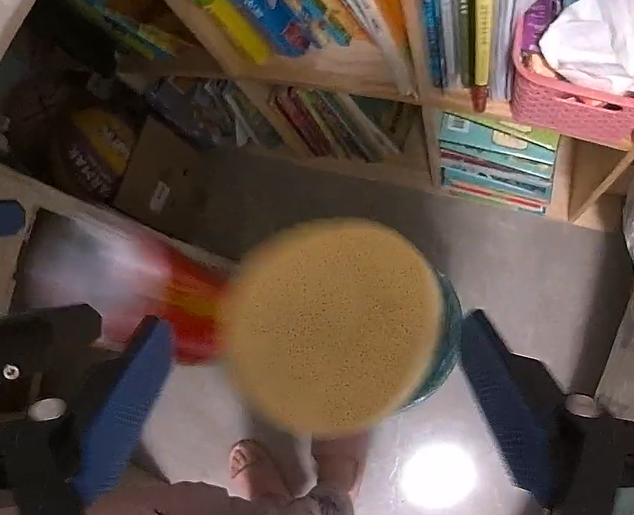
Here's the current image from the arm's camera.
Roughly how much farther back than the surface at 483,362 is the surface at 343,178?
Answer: The surface at 343,178 is 841mm farther back.
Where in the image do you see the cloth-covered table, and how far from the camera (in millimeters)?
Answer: I can't spot any cloth-covered table.
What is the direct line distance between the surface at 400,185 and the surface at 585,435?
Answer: It's about 869mm.
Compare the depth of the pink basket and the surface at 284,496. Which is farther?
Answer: The surface at 284,496 is the more distant one.
